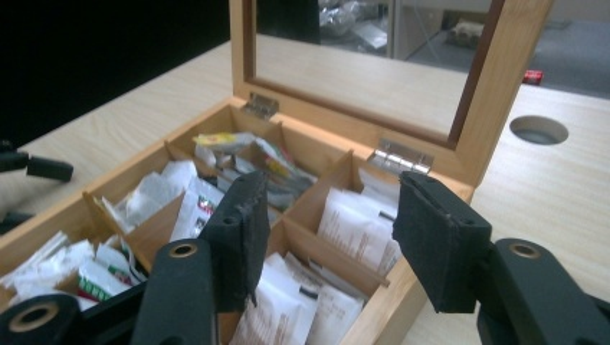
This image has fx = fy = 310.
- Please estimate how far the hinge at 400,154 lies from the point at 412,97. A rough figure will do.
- 4 centimetres
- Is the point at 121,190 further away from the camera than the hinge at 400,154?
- Yes
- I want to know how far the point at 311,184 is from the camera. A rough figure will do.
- 20 centimetres
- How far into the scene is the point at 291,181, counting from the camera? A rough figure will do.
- 23 centimetres
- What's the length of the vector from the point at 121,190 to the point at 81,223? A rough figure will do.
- 4 centimetres
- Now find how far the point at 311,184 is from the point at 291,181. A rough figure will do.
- 3 centimetres
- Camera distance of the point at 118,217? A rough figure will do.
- 21 centimetres
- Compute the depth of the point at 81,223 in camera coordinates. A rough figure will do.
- 23 centimetres
